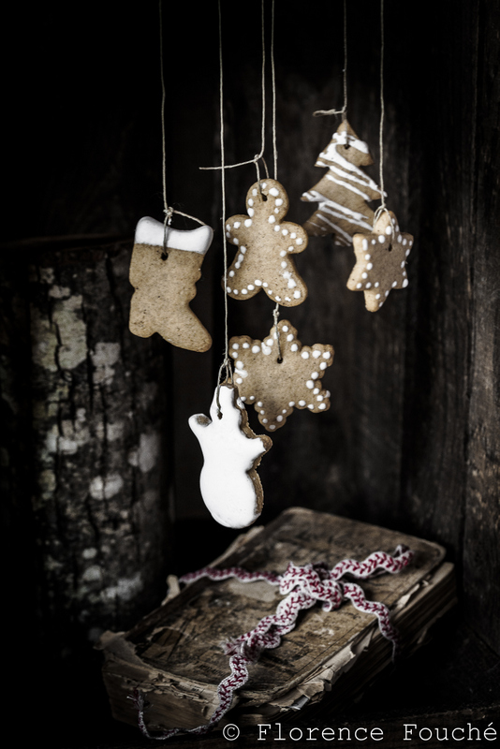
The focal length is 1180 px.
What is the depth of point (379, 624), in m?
0.650
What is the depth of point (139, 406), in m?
0.718
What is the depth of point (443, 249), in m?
0.709
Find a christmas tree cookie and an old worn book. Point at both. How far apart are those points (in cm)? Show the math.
Christmas tree cookie: at (343, 188), depth ≈ 62.4 cm
Old worn book: at (302, 653), depth ≈ 62.8 cm
Gap across the image ≈ 24.8 cm
Depth gap = 62.8 - 62.4 = 0.4 cm
Total distance = √(gap across the image² + depth gap²) = √(24.8² + 0.4²) = 24.8 cm
